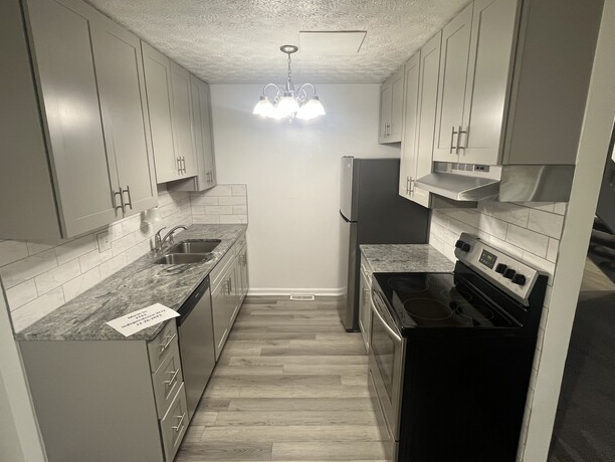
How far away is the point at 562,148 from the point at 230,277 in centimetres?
263

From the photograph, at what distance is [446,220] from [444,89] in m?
1.10

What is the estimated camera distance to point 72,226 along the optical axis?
1.48m

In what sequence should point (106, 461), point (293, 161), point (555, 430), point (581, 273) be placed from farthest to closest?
point (293, 161) > point (555, 430) > point (106, 461) > point (581, 273)

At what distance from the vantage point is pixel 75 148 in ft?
4.91

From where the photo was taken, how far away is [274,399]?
7.85ft

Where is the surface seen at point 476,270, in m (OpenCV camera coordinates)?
(1.02, 0.24, 1.96)

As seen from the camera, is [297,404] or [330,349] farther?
[330,349]

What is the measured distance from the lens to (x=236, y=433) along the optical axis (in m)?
2.11

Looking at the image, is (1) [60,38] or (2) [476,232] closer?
(1) [60,38]

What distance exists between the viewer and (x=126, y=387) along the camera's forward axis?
1598 mm

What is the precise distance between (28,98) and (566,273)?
2.36 meters

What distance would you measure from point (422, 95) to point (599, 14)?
42.9 inches

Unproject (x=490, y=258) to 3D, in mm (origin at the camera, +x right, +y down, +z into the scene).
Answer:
(1035, 157, 1837)

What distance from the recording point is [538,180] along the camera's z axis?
137 cm

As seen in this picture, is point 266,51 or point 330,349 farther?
point 330,349

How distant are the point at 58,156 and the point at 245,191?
7.95 feet

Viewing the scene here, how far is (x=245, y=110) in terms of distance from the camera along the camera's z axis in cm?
360

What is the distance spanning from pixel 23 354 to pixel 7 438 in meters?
0.45

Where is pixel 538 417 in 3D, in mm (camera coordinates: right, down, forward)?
(1154, 933, 1618)

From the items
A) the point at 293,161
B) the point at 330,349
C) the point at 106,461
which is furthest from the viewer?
the point at 293,161

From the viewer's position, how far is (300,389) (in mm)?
2489

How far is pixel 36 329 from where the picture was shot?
1.58 metres
